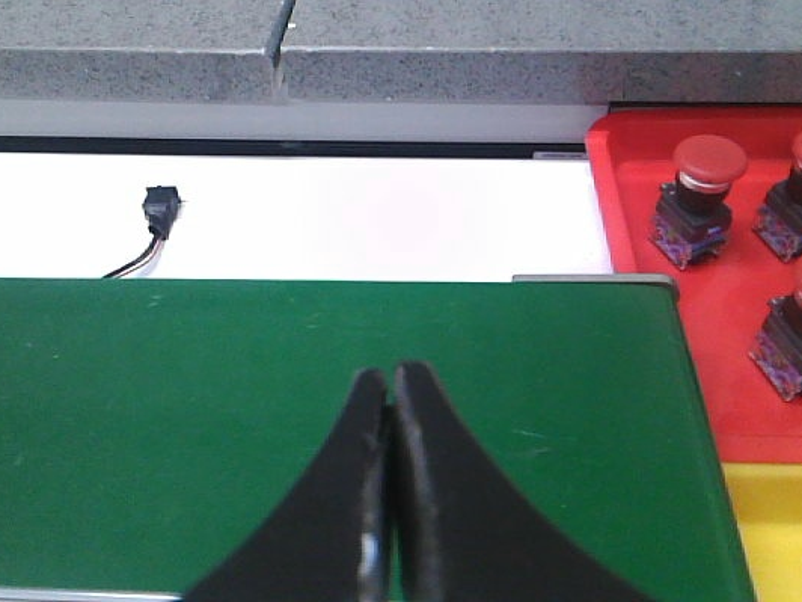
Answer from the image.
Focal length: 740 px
If you average the pixel positions of the red button at (710, 157) and the connector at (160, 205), is the result to the left or right of the connector?

right

If you faced the camera, which of your ears, left or right, would be nearer to the connector?

right

From the camera's perspective, if the gripper moves sideways to knock the red button at (710, 157) aside, is the gripper side farthest from the red button at (710, 157) its left or right?

left

